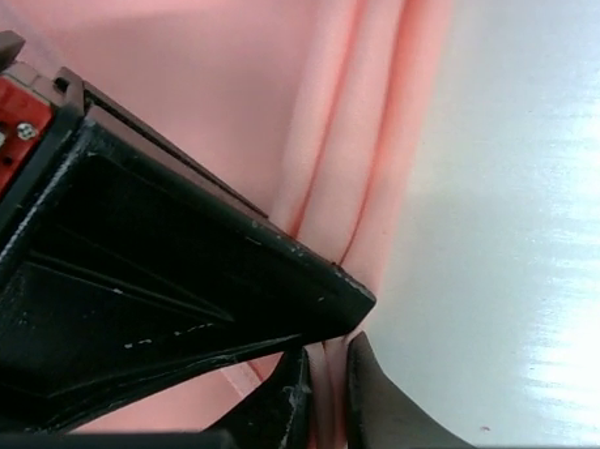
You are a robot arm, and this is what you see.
lateral correction for the pink cloth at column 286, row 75:
left
fingertip plane to the pink cloth:
6 cm
